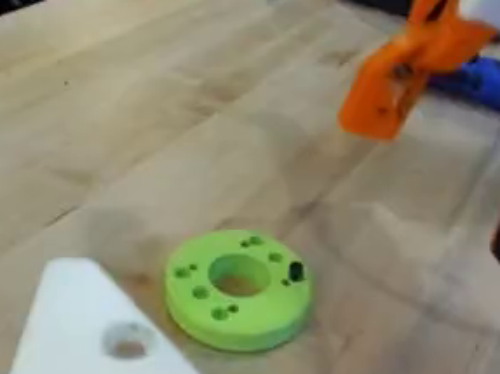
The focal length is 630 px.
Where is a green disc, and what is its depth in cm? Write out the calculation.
Position in the image: (236, 275)
Endpoints: (166, 290), (310, 290)
Size in pixels = 310 - 166 = 144 px
Real size ≈ 8.5 cm
Depth = focal length · real size / size in pixels = 630 · 8.5 / 144 = 37.2 cm
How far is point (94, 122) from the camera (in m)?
0.553
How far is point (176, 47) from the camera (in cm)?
68.9
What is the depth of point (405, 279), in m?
0.420
